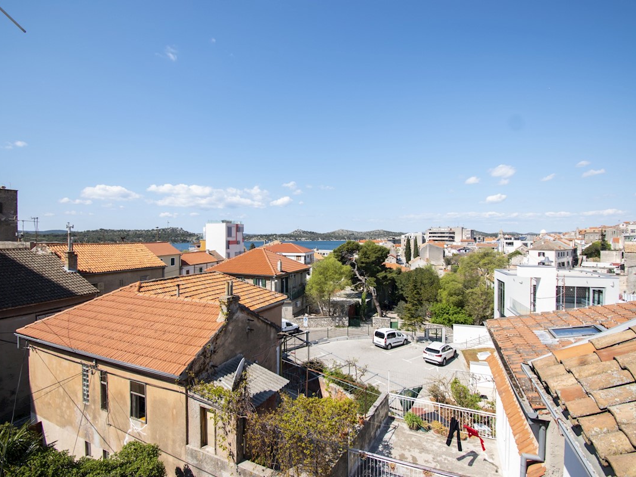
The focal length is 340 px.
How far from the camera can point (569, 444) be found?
3370mm

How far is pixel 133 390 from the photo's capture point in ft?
28.8

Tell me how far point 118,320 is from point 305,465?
7.21m

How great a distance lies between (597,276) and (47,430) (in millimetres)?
27952

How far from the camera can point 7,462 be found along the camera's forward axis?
701 cm

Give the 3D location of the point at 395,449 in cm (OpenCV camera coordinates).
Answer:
(224, 614, 998)

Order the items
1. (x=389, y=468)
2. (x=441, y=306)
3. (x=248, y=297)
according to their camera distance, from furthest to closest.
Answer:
(x=441, y=306)
(x=248, y=297)
(x=389, y=468)

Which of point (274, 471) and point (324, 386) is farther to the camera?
point (324, 386)

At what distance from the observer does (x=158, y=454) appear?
8.31 metres

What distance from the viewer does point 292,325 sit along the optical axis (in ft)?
91.3

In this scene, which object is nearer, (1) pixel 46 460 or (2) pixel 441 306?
(1) pixel 46 460

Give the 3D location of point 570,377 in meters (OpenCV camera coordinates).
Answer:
(2.61, 1.44, 3.60)

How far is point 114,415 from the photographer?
9129mm

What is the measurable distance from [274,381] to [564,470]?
6.20 m

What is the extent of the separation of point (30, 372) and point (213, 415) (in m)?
7.77

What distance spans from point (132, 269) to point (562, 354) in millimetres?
26608

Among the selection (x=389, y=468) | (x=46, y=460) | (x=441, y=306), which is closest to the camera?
(x=46, y=460)

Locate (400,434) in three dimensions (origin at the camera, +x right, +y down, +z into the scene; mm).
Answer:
(2615, 6206, 10890)

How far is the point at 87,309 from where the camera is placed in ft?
38.2

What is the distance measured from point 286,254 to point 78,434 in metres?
42.8

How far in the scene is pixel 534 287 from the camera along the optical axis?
21.6 meters

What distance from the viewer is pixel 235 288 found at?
14.2m
